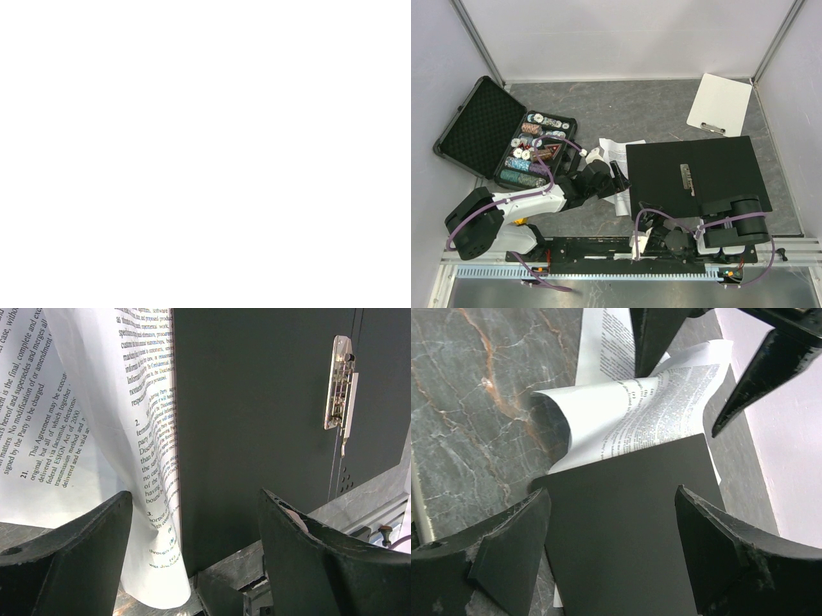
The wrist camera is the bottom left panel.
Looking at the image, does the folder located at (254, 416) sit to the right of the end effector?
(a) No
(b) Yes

b

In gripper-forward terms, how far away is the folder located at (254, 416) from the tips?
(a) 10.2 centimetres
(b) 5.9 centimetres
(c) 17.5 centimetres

a

